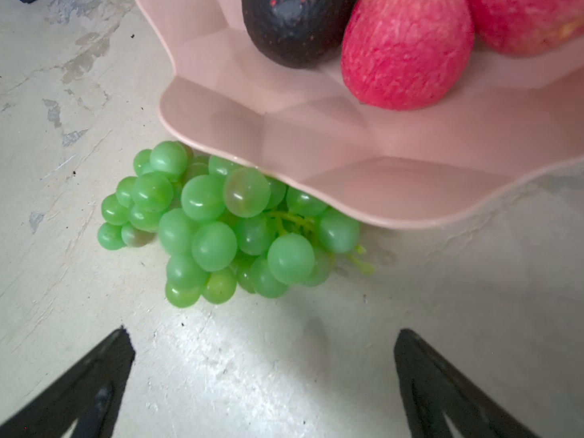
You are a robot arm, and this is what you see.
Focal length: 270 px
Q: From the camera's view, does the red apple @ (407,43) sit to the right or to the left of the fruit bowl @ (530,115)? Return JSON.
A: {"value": "left"}
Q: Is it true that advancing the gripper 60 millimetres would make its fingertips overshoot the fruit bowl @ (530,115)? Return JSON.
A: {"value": true}
